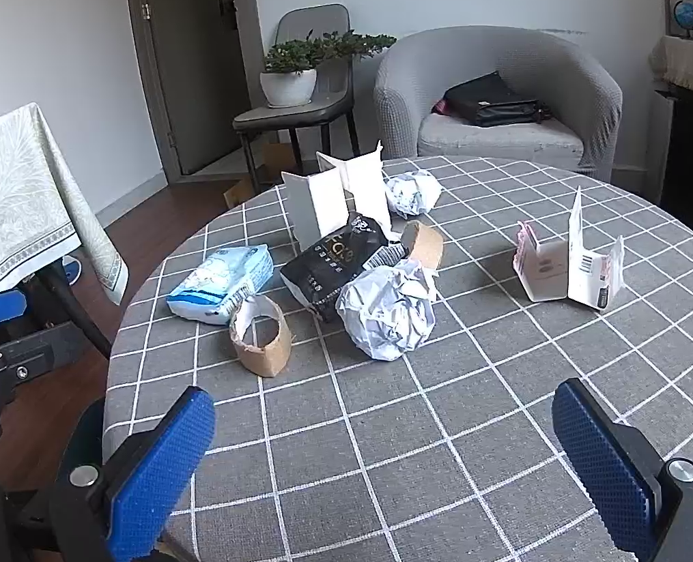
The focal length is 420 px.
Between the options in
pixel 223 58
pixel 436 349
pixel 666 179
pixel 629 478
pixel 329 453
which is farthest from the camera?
pixel 223 58

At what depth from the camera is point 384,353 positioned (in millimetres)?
222

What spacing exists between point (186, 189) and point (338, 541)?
241.8 cm

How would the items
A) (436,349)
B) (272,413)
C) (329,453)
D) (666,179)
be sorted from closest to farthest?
(329,453), (272,413), (436,349), (666,179)

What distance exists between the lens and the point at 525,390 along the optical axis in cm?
19.1

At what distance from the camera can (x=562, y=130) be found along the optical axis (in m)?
1.067

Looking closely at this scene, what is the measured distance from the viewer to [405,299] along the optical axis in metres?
0.212

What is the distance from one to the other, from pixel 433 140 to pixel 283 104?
68.4 centimetres

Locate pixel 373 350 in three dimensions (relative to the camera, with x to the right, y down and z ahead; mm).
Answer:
(14, 37, 219)

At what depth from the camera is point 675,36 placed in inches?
40.15

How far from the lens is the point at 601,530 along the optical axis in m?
0.121

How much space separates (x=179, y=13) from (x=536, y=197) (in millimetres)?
2652

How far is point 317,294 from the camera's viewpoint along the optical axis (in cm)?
25.3

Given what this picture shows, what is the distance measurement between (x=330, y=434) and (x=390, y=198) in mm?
217

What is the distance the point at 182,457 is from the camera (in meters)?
0.093

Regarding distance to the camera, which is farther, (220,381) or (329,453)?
(220,381)

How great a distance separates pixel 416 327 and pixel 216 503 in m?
0.134

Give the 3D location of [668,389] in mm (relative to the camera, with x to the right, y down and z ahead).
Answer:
(165, 59, 165)

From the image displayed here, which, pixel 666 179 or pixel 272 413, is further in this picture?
pixel 666 179

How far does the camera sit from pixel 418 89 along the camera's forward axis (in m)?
1.202

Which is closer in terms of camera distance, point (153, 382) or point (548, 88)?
point (153, 382)

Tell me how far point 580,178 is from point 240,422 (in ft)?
1.346

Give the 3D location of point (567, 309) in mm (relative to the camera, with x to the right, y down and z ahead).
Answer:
(136, 19, 233)
